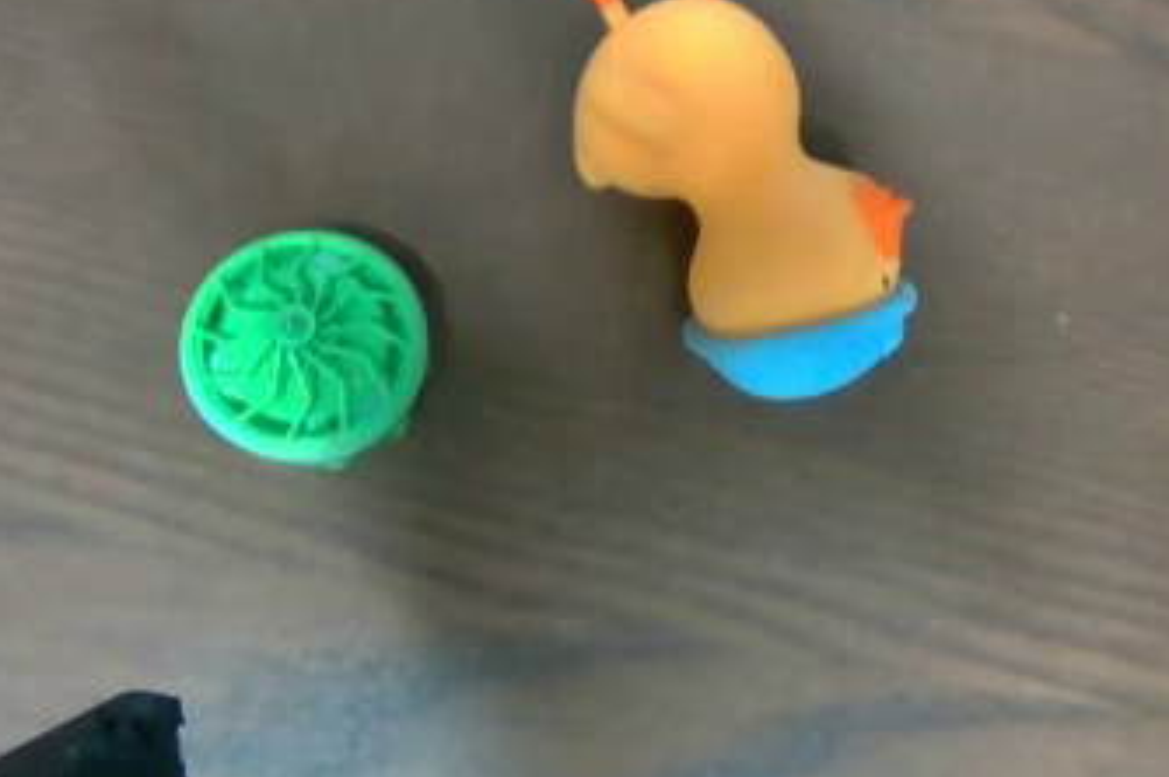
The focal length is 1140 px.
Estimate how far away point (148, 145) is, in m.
0.28
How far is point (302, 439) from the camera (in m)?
0.24
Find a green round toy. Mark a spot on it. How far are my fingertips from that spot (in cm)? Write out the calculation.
Where the fingertips would meet: pixel (702, 757), depth ≈ 9.5 cm
Green round toy: pixel (306, 316), depth ≈ 24.4 cm
Ahead = object depth - fingertip depth = 24.4 - 9.5 = 14.9 cm
Right of the fingertips ≈ -8.7 cm
Down from the fingertips ≈ -4.2 cm
Straight-line distance = sqrt(ahead^2 + right^2 + down^2) = sqrt(14.9^2 + (-8.7)^2 + (-4.2)^2) = 17.8 cm
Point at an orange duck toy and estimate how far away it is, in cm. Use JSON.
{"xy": [687, 103], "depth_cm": 25.0}
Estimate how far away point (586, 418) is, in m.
0.28
